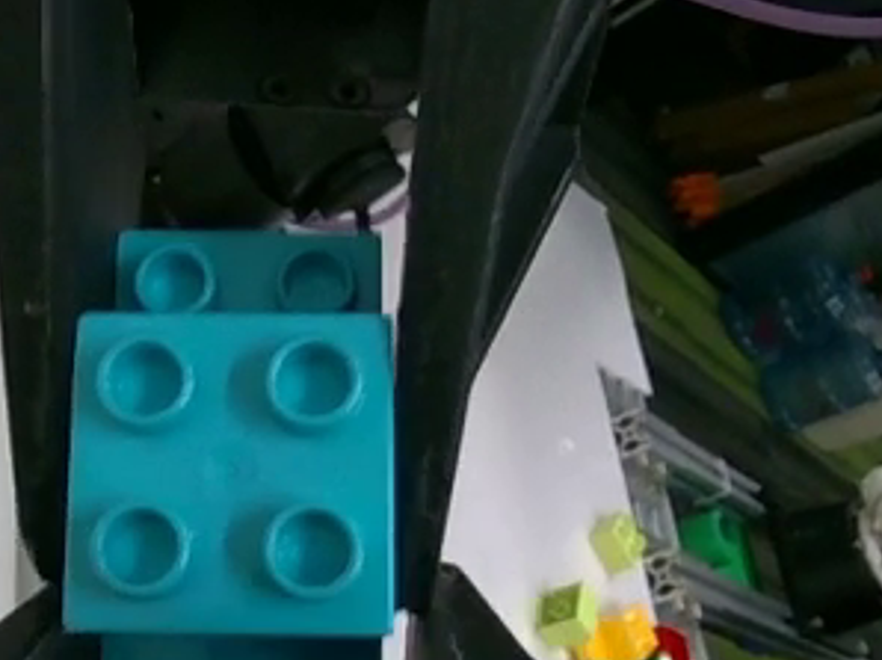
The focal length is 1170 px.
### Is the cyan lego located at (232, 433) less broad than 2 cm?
No

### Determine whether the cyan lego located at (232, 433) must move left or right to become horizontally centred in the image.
Right

